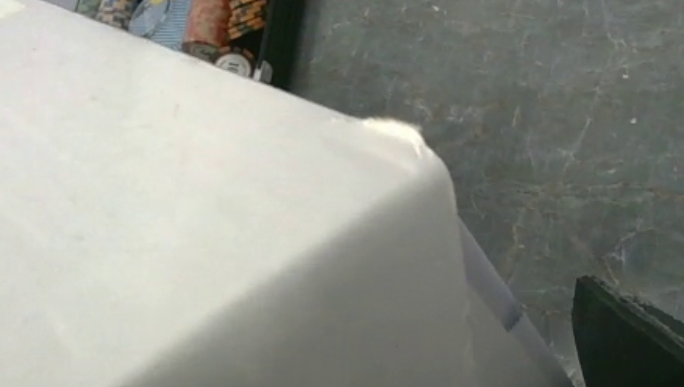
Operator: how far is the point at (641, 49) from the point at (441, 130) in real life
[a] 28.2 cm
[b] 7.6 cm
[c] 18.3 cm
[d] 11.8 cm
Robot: [d] 11.8 cm
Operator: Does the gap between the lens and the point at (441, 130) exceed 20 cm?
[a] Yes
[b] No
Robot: [a] Yes
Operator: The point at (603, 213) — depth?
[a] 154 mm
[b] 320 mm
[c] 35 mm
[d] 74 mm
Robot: [b] 320 mm
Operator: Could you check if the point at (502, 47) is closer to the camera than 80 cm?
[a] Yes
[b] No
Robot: [a] Yes
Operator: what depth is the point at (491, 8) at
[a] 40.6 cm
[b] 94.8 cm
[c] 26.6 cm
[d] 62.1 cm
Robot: [a] 40.6 cm
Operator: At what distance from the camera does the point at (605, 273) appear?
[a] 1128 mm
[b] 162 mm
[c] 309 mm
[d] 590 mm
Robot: [c] 309 mm
